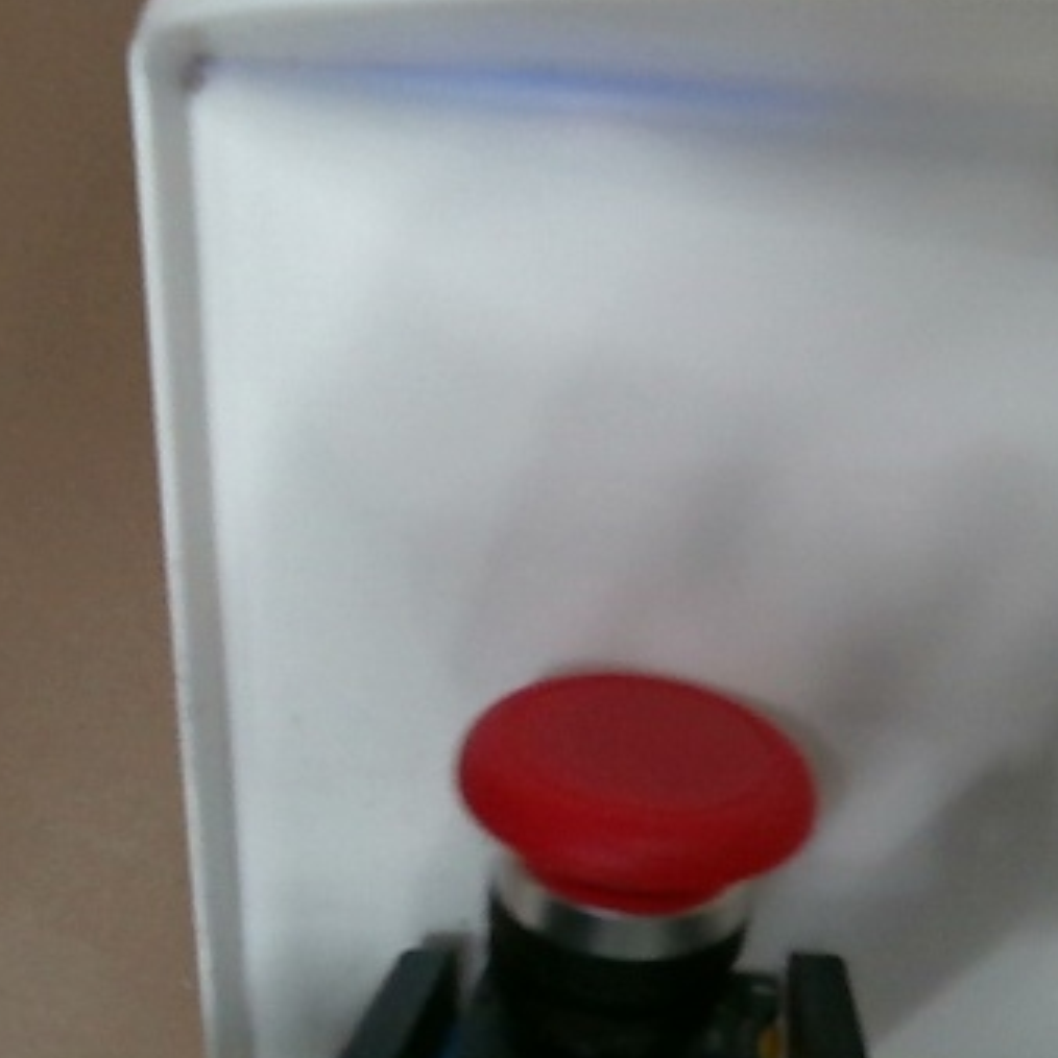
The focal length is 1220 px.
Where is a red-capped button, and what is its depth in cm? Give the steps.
Position in the image: (643, 790)
Endpoints: (464, 793), (812, 793)
Size in the image = 812 - 464 = 348 px
True size ≈ 3.8 cm
Distance = focal length × true size / size in the image = 1220 × 3.8 / 348 = 13.3 cm
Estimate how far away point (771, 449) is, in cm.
14.0
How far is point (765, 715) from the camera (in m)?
0.153
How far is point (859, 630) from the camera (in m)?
0.148
